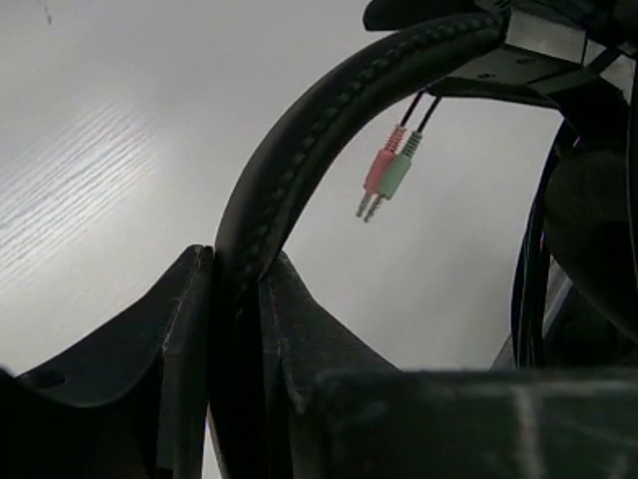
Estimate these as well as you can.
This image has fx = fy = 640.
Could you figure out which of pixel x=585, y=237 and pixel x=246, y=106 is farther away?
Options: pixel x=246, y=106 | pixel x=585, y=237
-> pixel x=246, y=106
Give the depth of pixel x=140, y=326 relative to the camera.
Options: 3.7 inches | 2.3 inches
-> 3.7 inches
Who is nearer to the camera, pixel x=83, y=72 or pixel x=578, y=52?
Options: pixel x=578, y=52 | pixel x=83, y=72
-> pixel x=578, y=52
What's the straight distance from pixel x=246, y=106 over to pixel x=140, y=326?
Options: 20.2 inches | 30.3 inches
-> 20.2 inches
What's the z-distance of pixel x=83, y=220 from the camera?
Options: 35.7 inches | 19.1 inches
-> 19.1 inches
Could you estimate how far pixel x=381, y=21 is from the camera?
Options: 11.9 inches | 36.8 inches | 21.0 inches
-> 11.9 inches
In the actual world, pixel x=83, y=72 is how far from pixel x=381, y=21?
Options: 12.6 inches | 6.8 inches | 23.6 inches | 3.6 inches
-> 12.6 inches
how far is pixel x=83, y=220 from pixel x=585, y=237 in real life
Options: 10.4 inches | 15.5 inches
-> 15.5 inches
